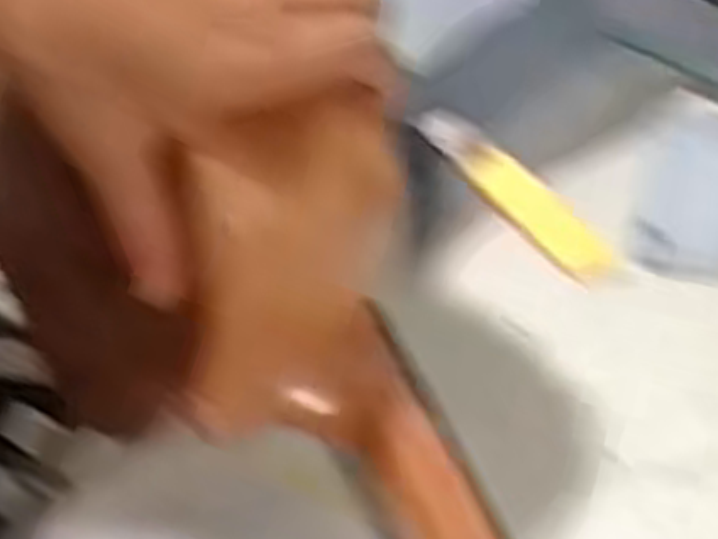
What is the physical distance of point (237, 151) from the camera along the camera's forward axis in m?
0.382

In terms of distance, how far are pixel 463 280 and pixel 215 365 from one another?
0.164 meters

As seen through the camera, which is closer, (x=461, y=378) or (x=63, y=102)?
(x=63, y=102)

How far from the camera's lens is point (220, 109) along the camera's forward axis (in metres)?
0.376

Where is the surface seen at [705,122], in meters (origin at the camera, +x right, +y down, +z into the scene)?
(0.158, -0.067, 0.585)

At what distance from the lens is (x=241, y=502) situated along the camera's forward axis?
51.7cm

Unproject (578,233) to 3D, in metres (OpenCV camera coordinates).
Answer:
(0.095, -0.016, 0.561)

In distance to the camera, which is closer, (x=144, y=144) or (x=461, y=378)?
(x=144, y=144)

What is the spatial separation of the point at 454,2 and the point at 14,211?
0.240 metres

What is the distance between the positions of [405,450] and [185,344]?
0.271ft

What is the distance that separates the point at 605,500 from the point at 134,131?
0.811 ft

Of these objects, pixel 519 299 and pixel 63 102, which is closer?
pixel 63 102

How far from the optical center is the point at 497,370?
0.538 meters

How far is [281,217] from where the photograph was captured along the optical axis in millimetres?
399

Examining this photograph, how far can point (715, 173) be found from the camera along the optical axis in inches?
22.76

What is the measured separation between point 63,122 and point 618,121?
302 millimetres

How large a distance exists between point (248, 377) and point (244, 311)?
0.089 ft

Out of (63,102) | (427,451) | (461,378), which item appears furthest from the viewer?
(461,378)

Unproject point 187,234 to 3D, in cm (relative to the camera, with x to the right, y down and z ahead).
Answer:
(-5.0, -1.1, 39.6)

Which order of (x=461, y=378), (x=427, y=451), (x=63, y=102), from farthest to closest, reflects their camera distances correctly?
(x=461, y=378) → (x=427, y=451) → (x=63, y=102)

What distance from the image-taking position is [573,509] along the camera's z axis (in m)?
0.513

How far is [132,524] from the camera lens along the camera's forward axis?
0.523 metres

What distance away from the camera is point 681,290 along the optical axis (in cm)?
54.5
